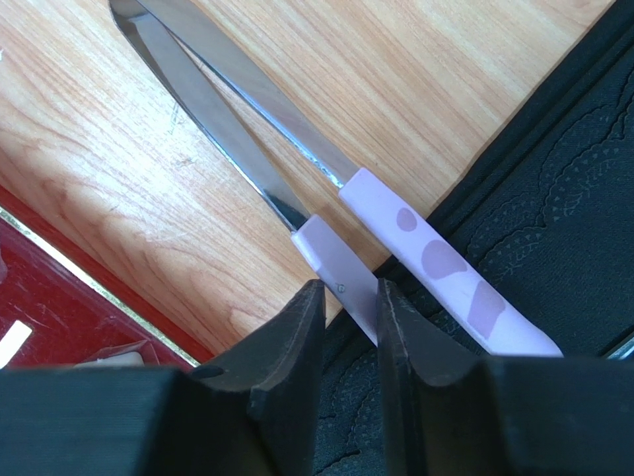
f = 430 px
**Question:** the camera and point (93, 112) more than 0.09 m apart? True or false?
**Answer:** true

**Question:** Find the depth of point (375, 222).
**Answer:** Approximately 0.131 m.

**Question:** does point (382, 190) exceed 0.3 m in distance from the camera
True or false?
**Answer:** false

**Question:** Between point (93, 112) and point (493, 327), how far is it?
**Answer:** Roughly 0.143 m in a straight line.

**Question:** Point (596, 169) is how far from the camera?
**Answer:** It's about 0.137 m away.

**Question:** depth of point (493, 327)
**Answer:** It's roughly 0.120 m from the lens.

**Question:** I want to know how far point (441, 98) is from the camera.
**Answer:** About 0.139 m from the camera.

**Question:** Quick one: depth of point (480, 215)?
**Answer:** That's 0.144 m.

